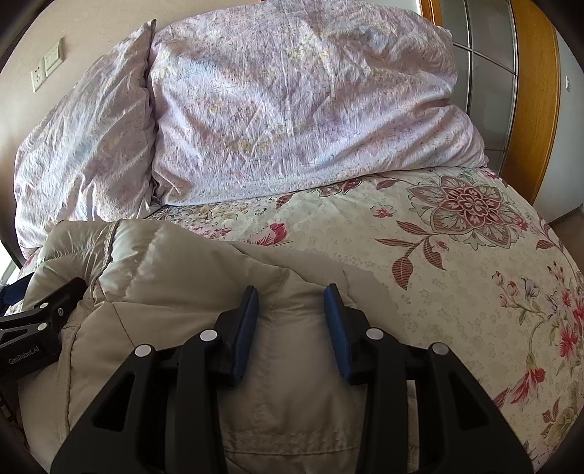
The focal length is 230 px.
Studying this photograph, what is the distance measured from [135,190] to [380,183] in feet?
1.177

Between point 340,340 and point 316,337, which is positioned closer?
point 340,340

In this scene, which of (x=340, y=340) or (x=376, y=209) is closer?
(x=340, y=340)

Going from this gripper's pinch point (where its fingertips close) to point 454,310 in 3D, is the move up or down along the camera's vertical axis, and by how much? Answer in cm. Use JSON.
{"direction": "down", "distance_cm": 2.2}

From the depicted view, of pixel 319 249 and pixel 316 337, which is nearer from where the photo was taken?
pixel 316 337

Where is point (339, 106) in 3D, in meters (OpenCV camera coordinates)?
(0.062, -0.167, 0.249)

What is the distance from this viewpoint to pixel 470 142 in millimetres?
261

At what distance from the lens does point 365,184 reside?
27.8 cm

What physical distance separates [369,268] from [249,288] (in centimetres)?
11.6

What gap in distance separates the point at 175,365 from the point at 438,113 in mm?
400

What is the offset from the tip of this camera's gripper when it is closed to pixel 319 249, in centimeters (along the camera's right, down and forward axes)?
(2.5, -2.4, 7.9)

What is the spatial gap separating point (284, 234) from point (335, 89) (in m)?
0.192

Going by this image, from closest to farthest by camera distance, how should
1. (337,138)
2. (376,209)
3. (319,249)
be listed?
1. (319,249)
2. (376,209)
3. (337,138)

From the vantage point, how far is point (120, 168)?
26.6cm

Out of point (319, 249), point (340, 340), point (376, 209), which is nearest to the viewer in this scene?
point (340, 340)

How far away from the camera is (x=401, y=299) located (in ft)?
0.513

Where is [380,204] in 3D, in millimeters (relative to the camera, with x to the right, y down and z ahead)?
(103, -38, 246)

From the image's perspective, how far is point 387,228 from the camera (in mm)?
215

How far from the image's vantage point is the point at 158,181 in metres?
0.300

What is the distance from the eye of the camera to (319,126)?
0.866 ft

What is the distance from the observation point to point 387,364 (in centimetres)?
5.8

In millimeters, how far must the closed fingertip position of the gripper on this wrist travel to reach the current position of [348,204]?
158

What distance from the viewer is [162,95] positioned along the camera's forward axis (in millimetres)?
260

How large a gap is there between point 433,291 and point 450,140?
0.256 m

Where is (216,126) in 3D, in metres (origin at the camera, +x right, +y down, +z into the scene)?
(-0.100, -0.148, 0.263)

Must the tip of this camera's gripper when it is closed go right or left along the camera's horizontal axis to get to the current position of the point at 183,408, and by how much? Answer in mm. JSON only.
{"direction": "left", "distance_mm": 29}

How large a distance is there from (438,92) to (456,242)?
0.824 ft
